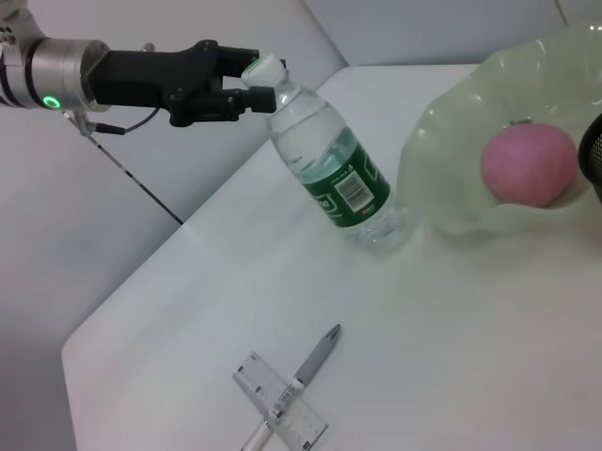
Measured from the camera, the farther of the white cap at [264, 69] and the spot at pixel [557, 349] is the white cap at [264, 69].
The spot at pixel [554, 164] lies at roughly 39.2 centimeters from the camera.
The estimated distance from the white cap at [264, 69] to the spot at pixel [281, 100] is 2.5 centimeters.
